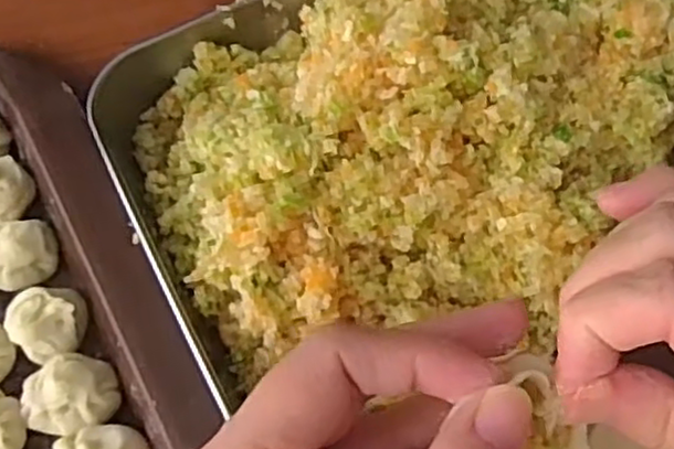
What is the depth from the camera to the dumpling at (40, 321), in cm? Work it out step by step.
Edges: (3, 325), (87, 325)
Actual size parallel to the image plane: about 3.2 cm
Size in pixels = 87 - 3 = 84 px
Focal length: about 750 px
Distance from the camera = focal length * actual size / size in pixels = 750 * 3.2 / 84 = 28.6 cm
